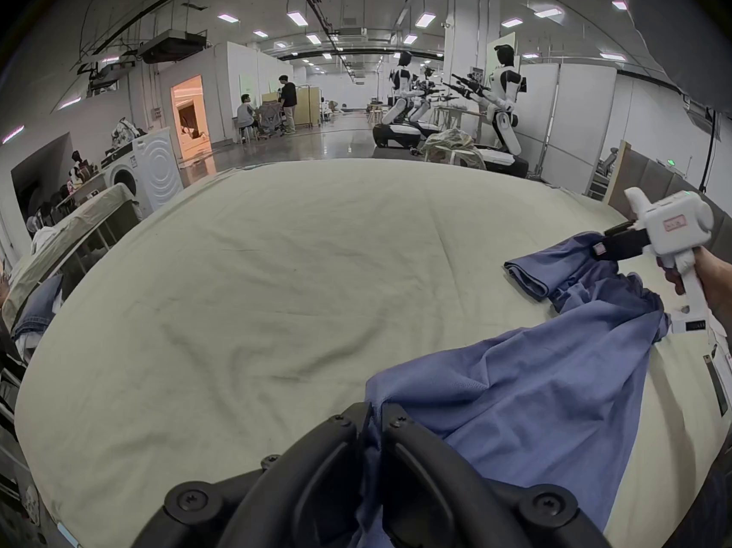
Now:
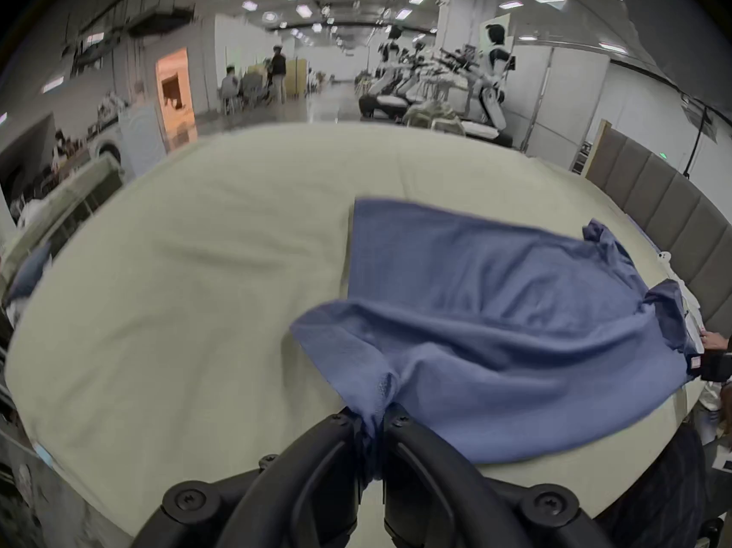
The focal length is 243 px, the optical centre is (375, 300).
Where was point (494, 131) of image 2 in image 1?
[510, 158]
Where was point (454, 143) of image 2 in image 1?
[481, 180]
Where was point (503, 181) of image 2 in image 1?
[540, 228]
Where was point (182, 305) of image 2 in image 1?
[195, 422]
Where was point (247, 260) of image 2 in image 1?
[268, 368]
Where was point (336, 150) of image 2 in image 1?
[359, 197]
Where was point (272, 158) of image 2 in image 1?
[289, 208]
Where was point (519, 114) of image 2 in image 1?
[532, 136]
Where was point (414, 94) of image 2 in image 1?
[427, 121]
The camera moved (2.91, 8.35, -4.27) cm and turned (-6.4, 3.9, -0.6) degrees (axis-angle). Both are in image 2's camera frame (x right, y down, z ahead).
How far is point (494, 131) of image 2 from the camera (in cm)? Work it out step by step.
Same point in image 1: (510, 158)
Lens distortion: too large to triangulate
Depth ~ 190.7 cm
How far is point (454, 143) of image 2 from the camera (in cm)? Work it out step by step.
Same point in image 1: (481, 180)
Lens distortion: too large to triangulate
Depth ~ 71.5 cm
